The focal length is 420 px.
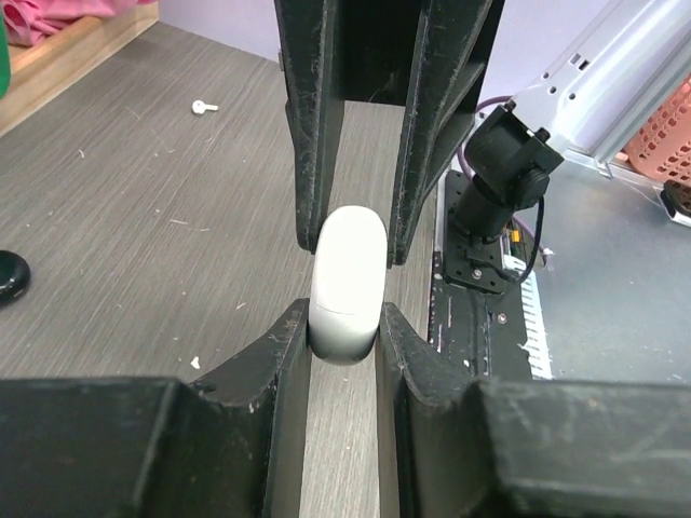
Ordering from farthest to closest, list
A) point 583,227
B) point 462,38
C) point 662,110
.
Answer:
point 662,110 → point 583,227 → point 462,38

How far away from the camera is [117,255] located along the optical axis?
37.5 cm

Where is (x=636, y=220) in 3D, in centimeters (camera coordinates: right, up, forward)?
(44.8, 6.2, 64.5)

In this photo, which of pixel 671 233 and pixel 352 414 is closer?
pixel 352 414

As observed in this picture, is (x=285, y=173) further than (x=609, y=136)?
No

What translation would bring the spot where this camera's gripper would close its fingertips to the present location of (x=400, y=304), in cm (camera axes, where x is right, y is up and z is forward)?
(5.6, -2.7, 27.4)

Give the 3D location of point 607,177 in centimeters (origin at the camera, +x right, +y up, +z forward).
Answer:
(44.4, 14.1, 71.0)

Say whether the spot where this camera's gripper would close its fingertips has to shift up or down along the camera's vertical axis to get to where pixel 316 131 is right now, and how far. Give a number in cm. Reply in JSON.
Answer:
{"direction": "up", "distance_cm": 5.4}

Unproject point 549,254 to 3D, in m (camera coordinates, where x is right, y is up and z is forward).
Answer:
(0.258, 0.008, 0.534)

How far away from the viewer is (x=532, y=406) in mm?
33

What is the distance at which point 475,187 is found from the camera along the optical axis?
0.47 m

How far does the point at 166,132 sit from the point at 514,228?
17.71 inches

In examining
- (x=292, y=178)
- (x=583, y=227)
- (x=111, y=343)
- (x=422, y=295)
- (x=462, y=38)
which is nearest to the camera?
(x=462, y=38)

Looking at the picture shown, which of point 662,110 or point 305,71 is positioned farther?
point 662,110

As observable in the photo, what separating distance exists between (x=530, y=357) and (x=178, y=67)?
582 millimetres

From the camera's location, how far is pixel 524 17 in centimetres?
61.9

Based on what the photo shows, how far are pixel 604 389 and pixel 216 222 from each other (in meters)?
0.43

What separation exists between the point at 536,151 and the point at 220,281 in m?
0.32

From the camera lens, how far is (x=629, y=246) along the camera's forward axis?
59.4cm

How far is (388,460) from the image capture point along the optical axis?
8.7cm

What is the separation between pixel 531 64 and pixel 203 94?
1.650 ft

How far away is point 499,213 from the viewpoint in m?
0.47

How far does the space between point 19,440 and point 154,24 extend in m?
0.77

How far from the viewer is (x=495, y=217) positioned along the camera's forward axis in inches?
18.64

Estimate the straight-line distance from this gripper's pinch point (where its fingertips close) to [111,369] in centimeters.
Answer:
24.7

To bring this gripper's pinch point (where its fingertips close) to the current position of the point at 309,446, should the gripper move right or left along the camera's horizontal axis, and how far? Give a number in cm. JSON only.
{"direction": "left", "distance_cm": 2.5}

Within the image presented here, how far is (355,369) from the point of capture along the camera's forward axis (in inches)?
14.39
